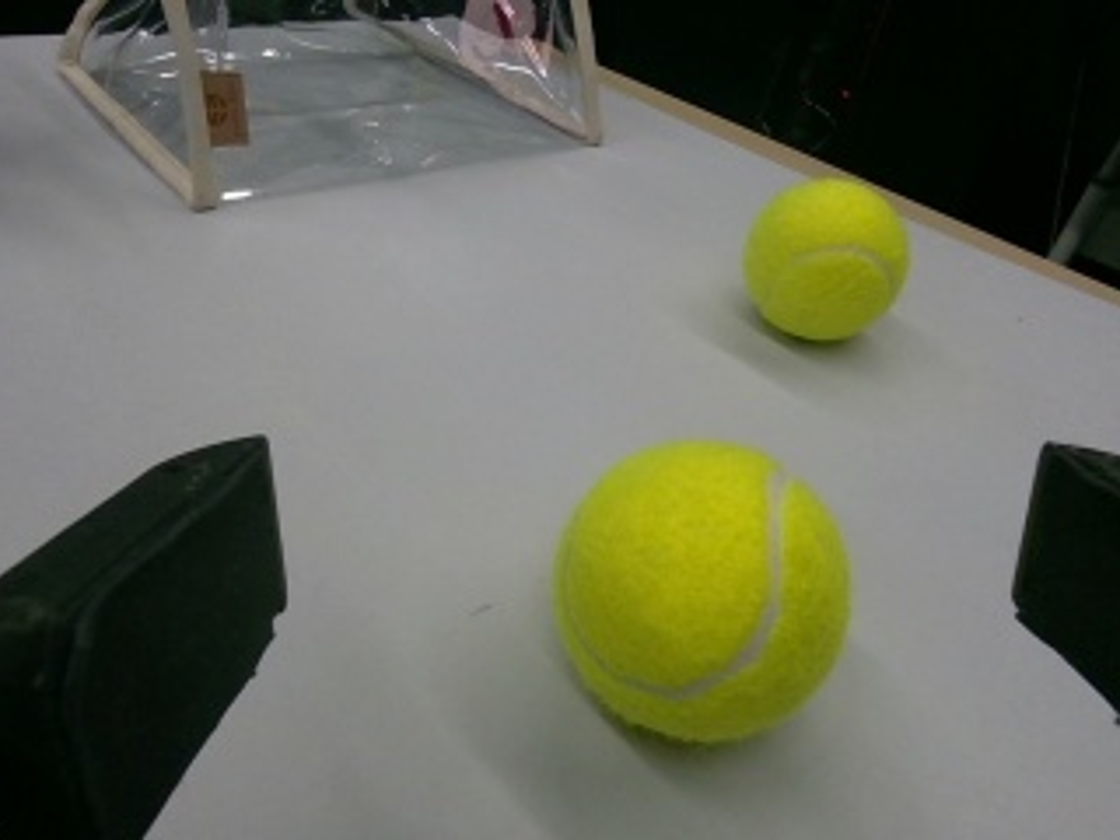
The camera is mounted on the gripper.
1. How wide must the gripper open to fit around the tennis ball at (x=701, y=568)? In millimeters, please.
~62 millimeters.
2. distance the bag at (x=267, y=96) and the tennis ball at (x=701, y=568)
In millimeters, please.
~453 millimeters.
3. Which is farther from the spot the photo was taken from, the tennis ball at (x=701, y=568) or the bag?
The bag.
